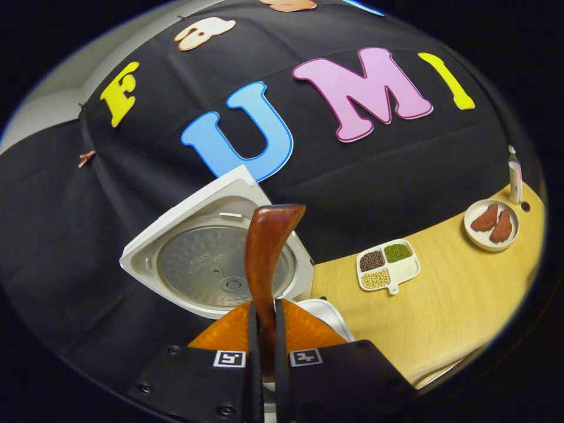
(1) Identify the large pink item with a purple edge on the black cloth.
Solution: It is a decorative letter M.
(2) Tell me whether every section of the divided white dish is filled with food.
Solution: No, one of its sections looks empty.
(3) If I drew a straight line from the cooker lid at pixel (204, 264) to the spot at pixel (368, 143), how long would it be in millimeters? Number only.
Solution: 511
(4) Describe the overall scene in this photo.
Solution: A gripper holds a brown, wooden-looking handle in front of an open white appliance lid and a light wood table. On the table are a divided white dish holding small foods and a plate with brown pieces of food. Behind them hangs a black cloth decorated with large colorful letters.
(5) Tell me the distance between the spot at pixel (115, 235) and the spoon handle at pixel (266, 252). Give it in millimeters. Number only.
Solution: 900
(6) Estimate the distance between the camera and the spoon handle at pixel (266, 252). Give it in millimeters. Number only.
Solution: 98
